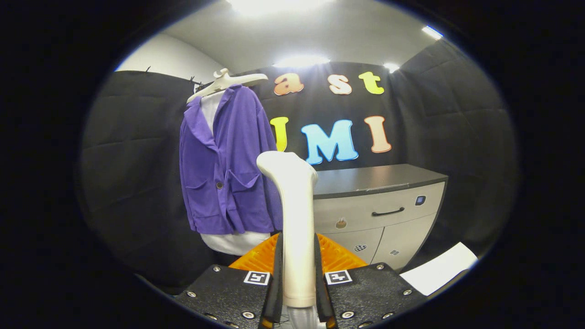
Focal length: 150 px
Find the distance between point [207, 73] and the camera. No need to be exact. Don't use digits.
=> One hundred sixty-seven centimetres
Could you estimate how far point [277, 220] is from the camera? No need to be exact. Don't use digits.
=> Forty-six centimetres
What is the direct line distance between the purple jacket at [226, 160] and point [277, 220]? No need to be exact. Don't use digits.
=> Twenty-seven centimetres
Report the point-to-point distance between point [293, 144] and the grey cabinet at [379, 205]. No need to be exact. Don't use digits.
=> Seventy-four centimetres
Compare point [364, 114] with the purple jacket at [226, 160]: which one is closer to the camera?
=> The purple jacket at [226, 160]
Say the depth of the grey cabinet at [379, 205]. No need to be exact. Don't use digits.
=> Thirty-nine centimetres
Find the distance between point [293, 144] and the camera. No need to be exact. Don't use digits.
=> One hundred centimetres
